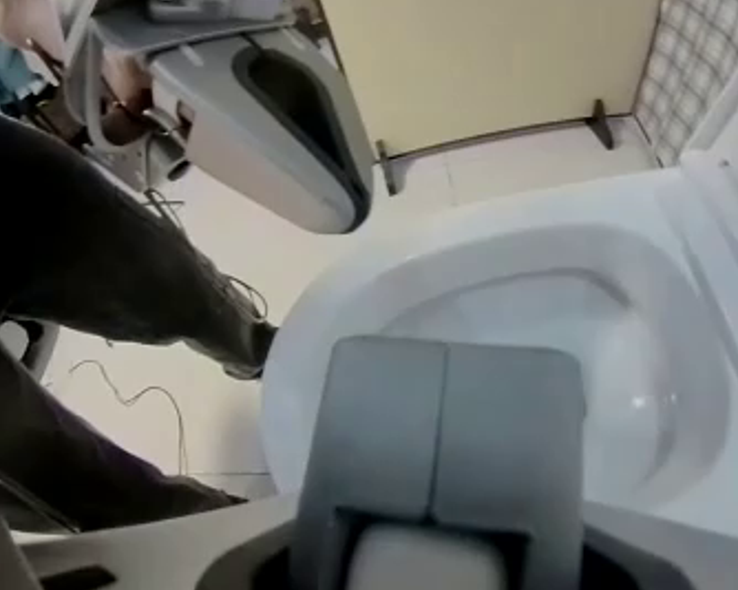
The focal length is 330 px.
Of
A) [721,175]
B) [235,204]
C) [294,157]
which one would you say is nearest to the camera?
[294,157]

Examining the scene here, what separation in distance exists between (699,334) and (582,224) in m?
0.156

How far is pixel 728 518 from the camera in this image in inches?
4.70

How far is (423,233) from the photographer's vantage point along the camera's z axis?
32.3 centimetres

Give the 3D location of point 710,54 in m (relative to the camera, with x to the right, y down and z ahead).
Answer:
(0.685, -0.551, 0.392)

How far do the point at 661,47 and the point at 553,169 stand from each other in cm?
48.9

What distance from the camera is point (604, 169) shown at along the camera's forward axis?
805 mm

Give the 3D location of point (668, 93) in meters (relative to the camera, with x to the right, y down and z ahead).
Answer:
(0.759, -0.569, 0.592)

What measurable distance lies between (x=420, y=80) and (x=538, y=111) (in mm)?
385

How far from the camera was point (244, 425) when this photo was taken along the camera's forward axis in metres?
0.821

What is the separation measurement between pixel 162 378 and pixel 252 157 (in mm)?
1084

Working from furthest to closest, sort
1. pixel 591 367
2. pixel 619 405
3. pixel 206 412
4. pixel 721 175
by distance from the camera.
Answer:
pixel 206 412 > pixel 591 367 > pixel 619 405 > pixel 721 175

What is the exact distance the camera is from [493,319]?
40.9cm

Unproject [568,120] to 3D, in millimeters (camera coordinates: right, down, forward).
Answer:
(621, -588, 893)

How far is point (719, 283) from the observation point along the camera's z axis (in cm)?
18.9

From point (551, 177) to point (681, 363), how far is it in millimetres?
767

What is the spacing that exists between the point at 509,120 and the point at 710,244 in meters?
0.878

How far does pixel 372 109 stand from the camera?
2.916ft

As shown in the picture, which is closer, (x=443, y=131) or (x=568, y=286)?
(x=568, y=286)

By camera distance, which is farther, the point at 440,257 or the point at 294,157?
the point at 440,257

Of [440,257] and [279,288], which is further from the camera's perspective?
[279,288]

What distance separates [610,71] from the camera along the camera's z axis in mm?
730

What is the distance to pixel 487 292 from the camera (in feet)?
1.281
